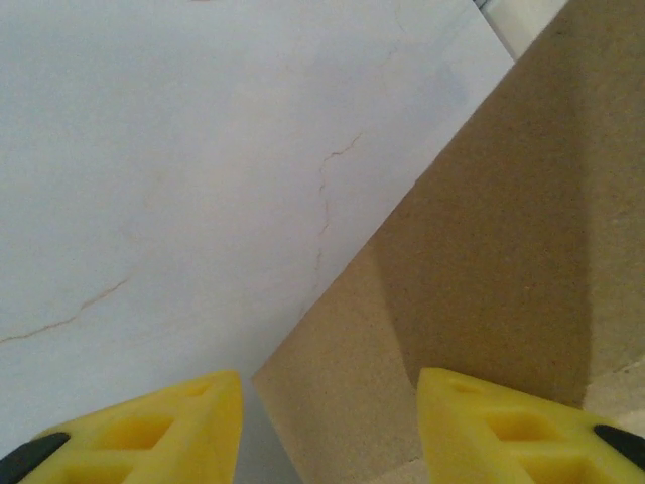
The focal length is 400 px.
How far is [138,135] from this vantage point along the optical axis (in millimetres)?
247

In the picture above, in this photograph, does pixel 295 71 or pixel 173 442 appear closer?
pixel 173 442

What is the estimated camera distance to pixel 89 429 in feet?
0.216

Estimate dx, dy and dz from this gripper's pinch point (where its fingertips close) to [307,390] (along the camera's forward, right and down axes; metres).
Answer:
(0.050, -0.007, 0.019)

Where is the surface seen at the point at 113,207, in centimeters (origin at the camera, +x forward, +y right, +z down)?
(22.1, -11.8, -1.9)

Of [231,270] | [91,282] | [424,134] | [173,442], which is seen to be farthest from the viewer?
[424,134]

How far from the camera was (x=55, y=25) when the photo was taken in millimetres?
251

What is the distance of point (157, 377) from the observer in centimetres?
19.8

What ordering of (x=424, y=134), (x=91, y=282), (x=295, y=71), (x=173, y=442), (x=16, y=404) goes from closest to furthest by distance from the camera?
(x=173, y=442) < (x=16, y=404) < (x=91, y=282) < (x=295, y=71) < (x=424, y=134)

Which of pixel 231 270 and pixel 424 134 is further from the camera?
pixel 424 134

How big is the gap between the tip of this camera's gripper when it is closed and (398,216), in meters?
0.047

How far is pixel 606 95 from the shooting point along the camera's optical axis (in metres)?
0.066

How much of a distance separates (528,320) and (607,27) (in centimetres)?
5.3

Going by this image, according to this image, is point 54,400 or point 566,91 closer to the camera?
point 566,91

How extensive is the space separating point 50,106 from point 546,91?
0.257 metres

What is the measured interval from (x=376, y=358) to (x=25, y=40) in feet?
0.909

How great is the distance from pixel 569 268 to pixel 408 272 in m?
0.039

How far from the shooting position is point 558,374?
0.245ft

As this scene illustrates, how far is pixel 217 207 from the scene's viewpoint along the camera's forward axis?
25.4cm

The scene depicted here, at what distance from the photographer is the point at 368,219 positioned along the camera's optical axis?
0.315m

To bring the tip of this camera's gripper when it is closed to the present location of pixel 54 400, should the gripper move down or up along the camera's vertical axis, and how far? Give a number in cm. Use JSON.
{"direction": "down", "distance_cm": 3.6}

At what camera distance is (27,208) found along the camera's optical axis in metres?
0.200

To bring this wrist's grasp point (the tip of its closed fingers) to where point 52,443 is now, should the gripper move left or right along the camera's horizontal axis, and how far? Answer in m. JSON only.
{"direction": "left", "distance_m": 0.044}

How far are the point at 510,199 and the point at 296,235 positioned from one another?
203 mm

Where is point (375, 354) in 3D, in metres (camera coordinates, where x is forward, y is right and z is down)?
(0.115, 0.015, 0.033)

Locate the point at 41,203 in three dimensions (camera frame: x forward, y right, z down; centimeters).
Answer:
(20.4, -14.6, -2.0)
